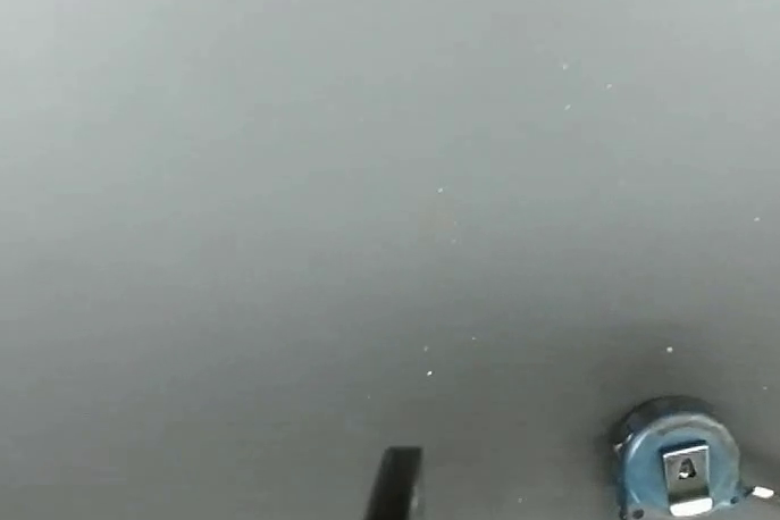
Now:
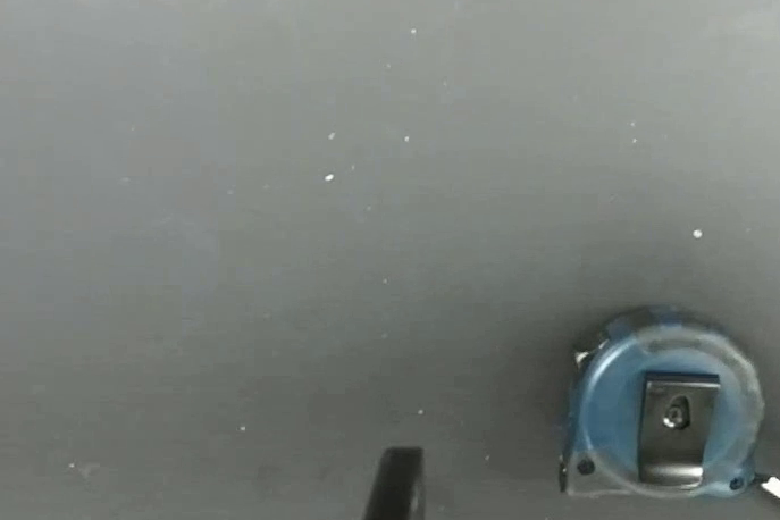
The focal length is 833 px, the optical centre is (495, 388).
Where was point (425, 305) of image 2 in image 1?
[508, 433]
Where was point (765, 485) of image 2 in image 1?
[754, 493]
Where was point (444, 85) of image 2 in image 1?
[491, 301]
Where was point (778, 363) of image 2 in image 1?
[742, 414]
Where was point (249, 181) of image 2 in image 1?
[380, 386]
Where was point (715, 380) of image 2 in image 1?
[704, 443]
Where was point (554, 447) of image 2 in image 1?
[611, 502]
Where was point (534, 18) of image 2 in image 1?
[538, 250]
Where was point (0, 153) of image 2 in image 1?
[219, 407]
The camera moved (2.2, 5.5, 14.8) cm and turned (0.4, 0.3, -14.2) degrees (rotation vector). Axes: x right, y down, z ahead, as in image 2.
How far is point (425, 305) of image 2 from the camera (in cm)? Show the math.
In image 1: (508, 433)
Lens distortion: small
Without the rotation = (508, 433) rotated by (-0.4, -0.3, 14.2) degrees = (492, 440)
Disparity in y = 440 - 305 = 135 px
Pixels from centre = 440 - 388 = 52 px
Depth = (focal length * move down - pixels from centre * move ahead) / disparity = (833 * 5.5 - 52 * 14.8) / 135 = (4581.5 - 769.6) / 135 = 3811.9 / 135 = 28.2 cm
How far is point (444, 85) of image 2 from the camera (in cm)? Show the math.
In image 1: (491, 301)
Lens distortion: small
Without the rotation = (491, 301) rotated by (-0.4, -0.3, 14.2) degrees = (507, 308)
Disparity in y = 308 - 85 = 223 px
Pixels from centre = 308 - 388 = -80 px
Depth = (focal length * move down - pixels from centre * move ahead) / disparity = (833 * 5.5 - (-80) * 14.8) / 223 = (4581.5 - (-1184)) / 223 = 5765.5 / 223 = 25.9 cm
